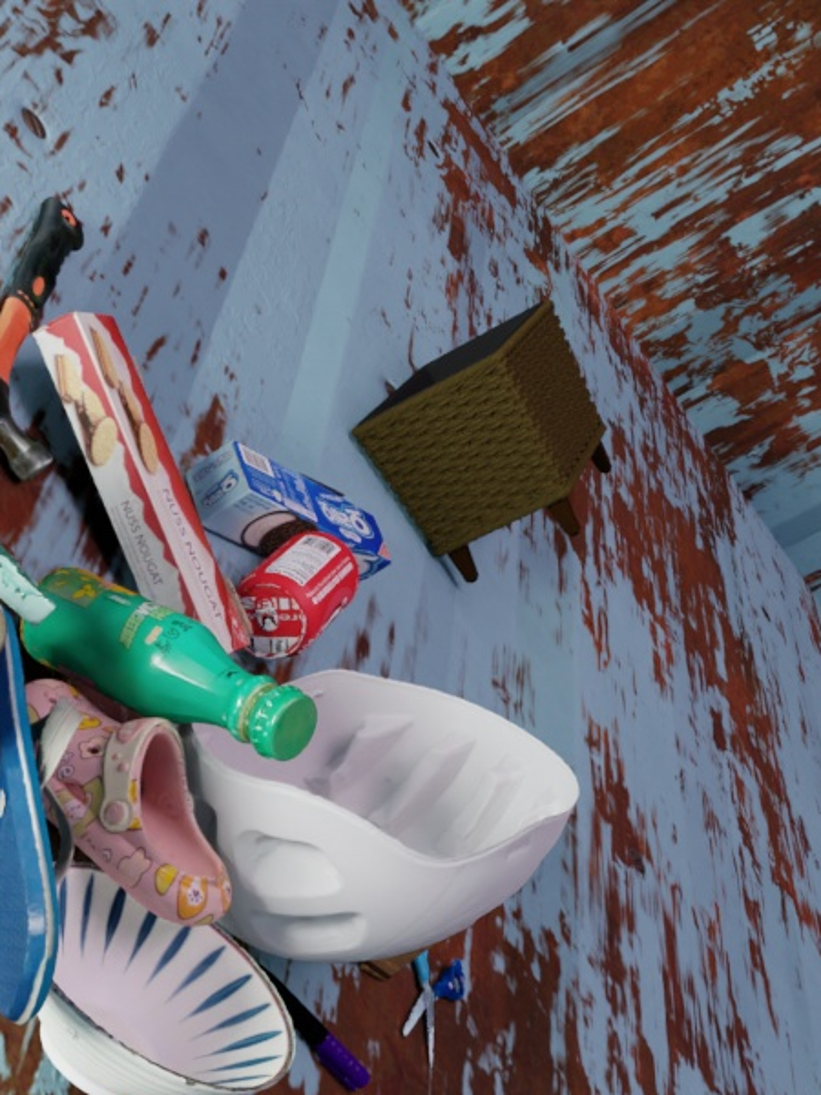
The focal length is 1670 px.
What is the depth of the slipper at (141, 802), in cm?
99.5
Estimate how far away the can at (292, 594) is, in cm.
135.9
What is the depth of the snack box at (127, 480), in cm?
123.8
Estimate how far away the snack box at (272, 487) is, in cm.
144.4
